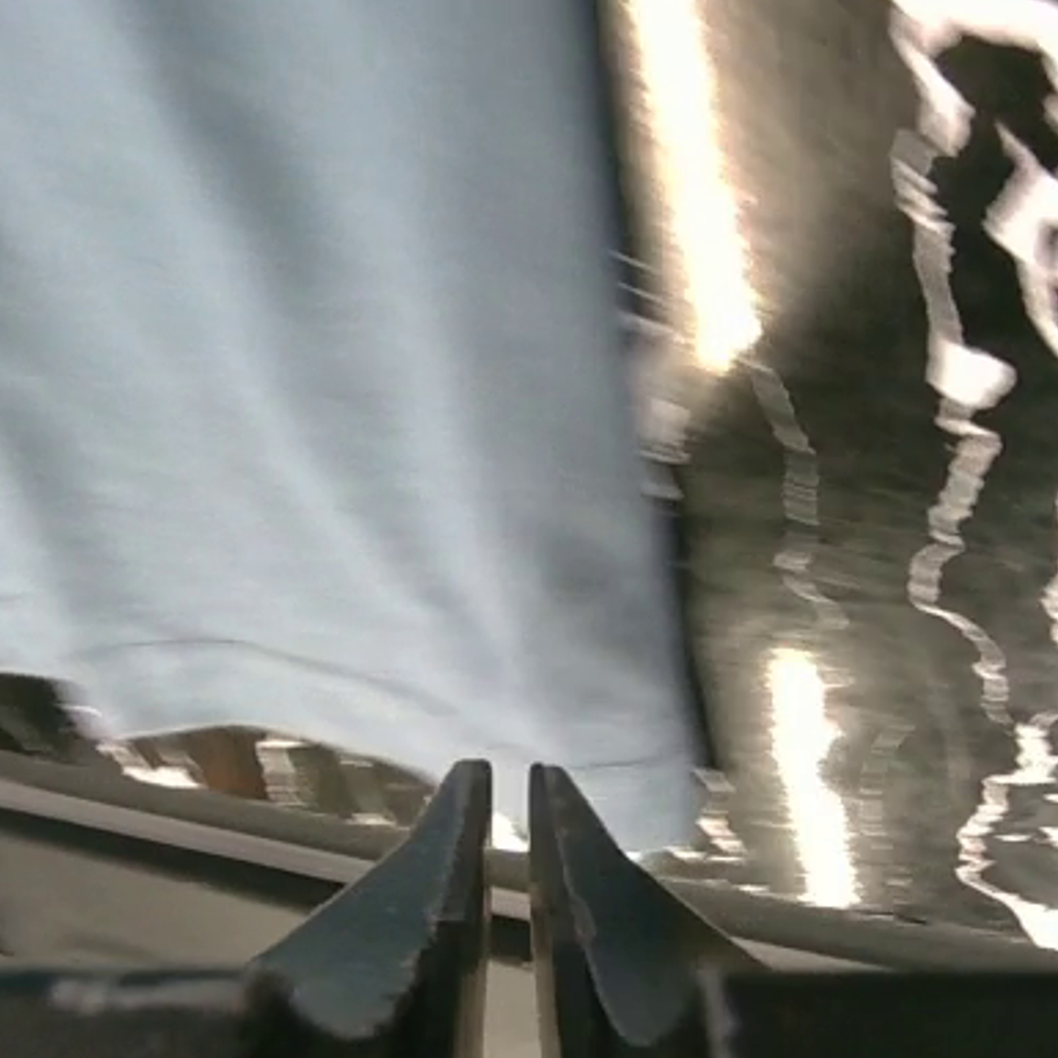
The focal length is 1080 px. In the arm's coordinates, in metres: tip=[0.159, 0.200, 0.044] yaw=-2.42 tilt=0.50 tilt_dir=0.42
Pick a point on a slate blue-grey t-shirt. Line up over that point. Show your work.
Slate blue-grey t-shirt: at (152, 336)
Going straight down, the gripper lands at: (616, 635)
Gap right in the image ≈ -0.084 m
Gap up in the image ≈ 0.035 m
Image right, in the arm's axes = (cos(yaw), sin(yaw)) = (cos(-2.42), sin(-2.42)) = (-0.751, -0.661)
Image up, in the arm's axes = (-sin(yaw), cos(yaw)) = (0.661, -0.751)
Move = gap right × image right + gap up × image up = -0.084 × (-0.751, -0.661) + 0.035 × (0.661, -0.751) = (0.086, 0.029) m
Target = tip + move = (0.159, 0.200) + (0.086, 0.029) = (0.245, 0.229) m
Length of the move = √(0.086² + 0.029²) = 0.091 m
Already lined up (within 0.02 m)? 0.091 ≥ 0.02, so no
